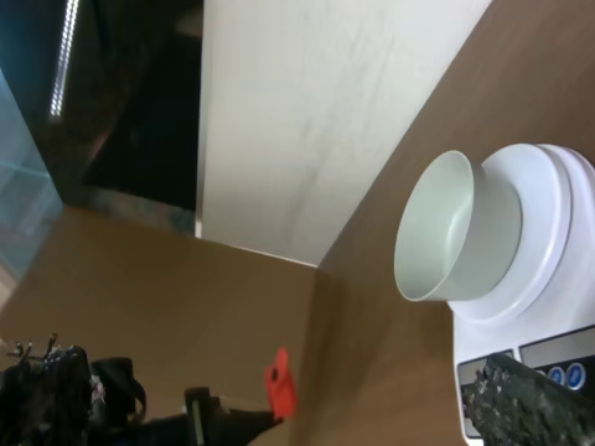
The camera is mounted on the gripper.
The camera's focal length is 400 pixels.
(1) how far till the fingertips are even with the scale at pixel (553, 317)
Solution: The along-axis distance from the fingertips to the scale at pixel (553, 317) works out to 0.13 m.
(2) quick check: the scale at pixel (553, 317) left or right of the tool tip
Solution: The side of the gripper that the scale at pixel (553, 317) is on is the right.
